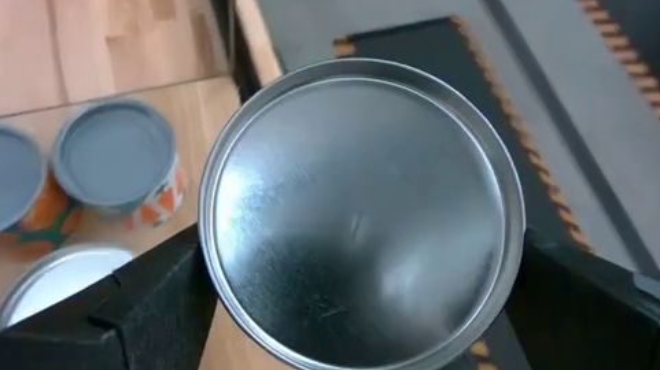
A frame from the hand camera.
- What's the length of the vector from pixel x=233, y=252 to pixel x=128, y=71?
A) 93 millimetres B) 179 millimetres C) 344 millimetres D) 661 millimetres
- C
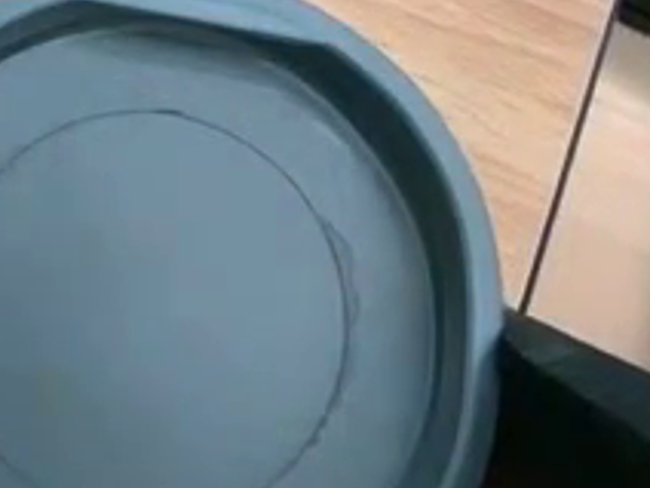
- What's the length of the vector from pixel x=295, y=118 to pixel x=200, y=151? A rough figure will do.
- 10 millimetres
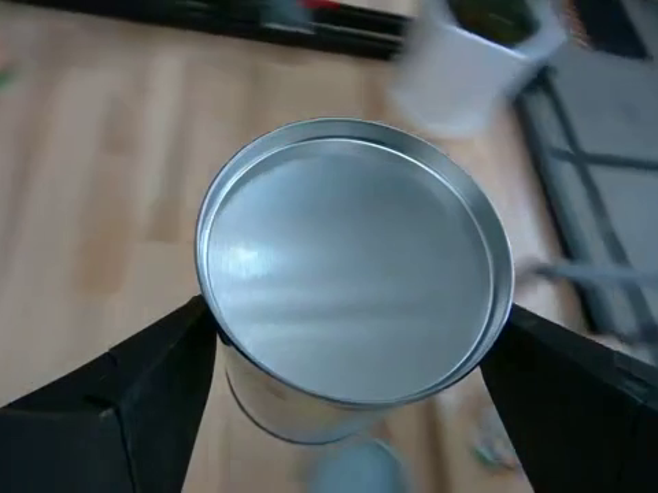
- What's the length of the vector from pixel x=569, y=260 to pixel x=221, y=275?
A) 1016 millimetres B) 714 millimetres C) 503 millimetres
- C
